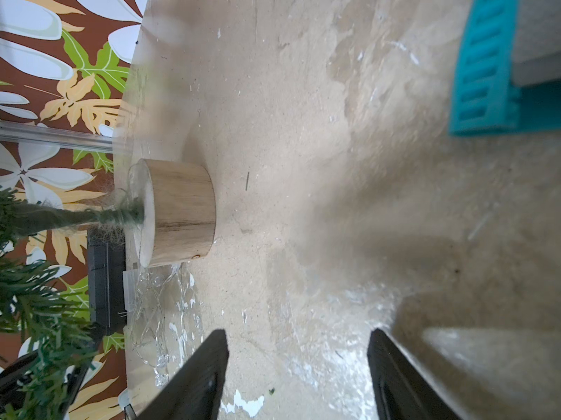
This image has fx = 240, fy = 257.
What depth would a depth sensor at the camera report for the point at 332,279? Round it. 12 centimetres
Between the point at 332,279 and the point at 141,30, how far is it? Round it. 53 centimetres
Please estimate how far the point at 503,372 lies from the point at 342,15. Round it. 15 centimetres
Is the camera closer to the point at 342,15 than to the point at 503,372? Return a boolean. False
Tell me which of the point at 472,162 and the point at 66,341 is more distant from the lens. The point at 66,341
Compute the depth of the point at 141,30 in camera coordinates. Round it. 43 centimetres
